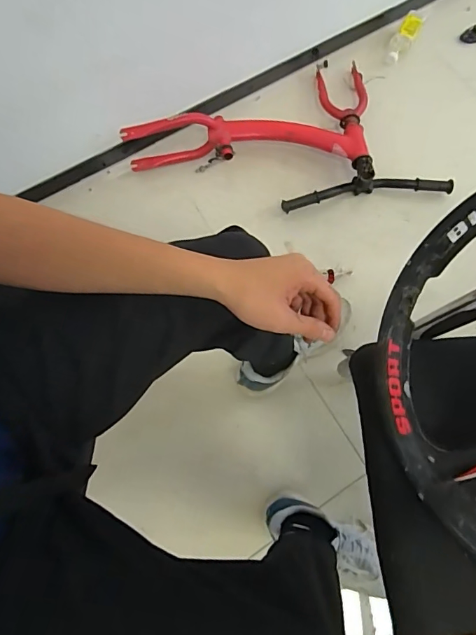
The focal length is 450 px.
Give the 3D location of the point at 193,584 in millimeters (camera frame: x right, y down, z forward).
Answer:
(-38, 245, 439)

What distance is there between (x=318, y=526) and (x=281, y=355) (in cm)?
29.1

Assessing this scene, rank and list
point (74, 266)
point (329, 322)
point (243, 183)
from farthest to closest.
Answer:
point (243, 183) > point (329, 322) > point (74, 266)

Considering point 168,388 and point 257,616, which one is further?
point 168,388

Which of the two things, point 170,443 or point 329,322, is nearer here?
point 329,322

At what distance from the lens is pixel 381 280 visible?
3.193 feet

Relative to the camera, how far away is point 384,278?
3.196ft

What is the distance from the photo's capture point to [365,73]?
3.816ft

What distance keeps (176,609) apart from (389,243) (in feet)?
2.751

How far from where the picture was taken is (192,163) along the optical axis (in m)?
1.101

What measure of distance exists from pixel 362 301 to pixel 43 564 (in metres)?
0.765

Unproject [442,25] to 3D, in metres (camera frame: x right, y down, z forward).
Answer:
(0.586, -0.836, 1.173)

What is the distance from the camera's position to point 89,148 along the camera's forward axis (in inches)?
41.19

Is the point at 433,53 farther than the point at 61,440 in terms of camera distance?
Yes

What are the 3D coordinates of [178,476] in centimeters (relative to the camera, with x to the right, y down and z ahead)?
(-10.0, 27.7, 82.6)

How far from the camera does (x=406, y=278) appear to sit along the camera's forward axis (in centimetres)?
39.1

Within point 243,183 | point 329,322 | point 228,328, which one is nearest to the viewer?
point 329,322

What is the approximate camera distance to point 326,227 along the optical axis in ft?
3.468

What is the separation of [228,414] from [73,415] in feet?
1.553

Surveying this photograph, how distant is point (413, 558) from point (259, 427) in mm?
478

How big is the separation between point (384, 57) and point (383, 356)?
1.072m

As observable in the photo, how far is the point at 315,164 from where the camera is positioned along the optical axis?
1.084 metres

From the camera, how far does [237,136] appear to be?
3.445 feet
